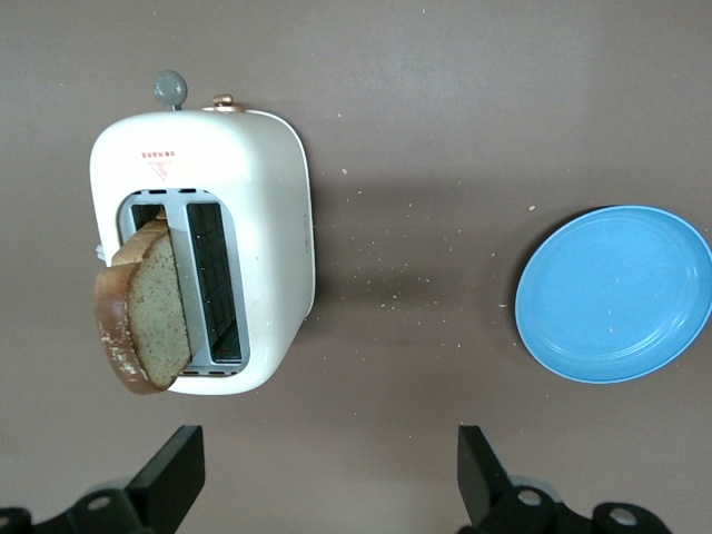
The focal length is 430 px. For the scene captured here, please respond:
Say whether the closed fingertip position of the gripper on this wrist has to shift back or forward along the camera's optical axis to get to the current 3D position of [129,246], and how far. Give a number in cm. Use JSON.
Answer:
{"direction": "forward", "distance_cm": 11.7}

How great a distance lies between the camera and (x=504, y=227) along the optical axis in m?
0.45

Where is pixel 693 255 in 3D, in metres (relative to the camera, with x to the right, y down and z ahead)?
(0.337, -0.017, 0.432)

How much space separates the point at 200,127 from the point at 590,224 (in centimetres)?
37.4

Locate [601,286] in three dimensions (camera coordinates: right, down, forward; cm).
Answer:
(25.8, 1.6, 45.8)

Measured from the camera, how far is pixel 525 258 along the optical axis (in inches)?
18.15

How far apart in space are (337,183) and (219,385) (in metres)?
0.23

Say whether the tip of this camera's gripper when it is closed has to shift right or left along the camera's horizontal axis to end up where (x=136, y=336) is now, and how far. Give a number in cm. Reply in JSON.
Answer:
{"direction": "left", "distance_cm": 12.7}

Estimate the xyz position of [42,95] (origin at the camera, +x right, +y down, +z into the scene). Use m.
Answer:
(-0.329, -0.183, 0.444)

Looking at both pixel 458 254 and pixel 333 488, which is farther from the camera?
pixel 333 488

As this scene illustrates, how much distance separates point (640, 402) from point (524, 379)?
14.0 centimetres

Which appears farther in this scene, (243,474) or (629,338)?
(243,474)

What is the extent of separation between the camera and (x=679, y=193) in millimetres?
427

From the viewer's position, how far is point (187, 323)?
33.0 centimetres

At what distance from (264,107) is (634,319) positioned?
1.488 ft

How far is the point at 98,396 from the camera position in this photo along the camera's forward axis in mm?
567

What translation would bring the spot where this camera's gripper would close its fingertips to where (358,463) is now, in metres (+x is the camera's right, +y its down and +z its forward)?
(0.009, 0.191, 0.404)

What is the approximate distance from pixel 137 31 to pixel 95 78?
0.218 ft

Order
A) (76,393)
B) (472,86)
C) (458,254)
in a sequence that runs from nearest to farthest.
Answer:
(472,86)
(458,254)
(76,393)

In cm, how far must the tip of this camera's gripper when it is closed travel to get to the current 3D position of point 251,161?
20.4

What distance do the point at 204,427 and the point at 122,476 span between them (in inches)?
6.34

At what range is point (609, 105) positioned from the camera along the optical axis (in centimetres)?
40.6

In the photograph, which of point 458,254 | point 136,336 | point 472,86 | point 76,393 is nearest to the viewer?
point 136,336

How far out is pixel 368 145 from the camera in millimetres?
436

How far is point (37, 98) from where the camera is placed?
1.460ft

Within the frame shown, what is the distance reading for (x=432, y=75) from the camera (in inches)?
16.15

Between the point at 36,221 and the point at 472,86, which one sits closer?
the point at 472,86
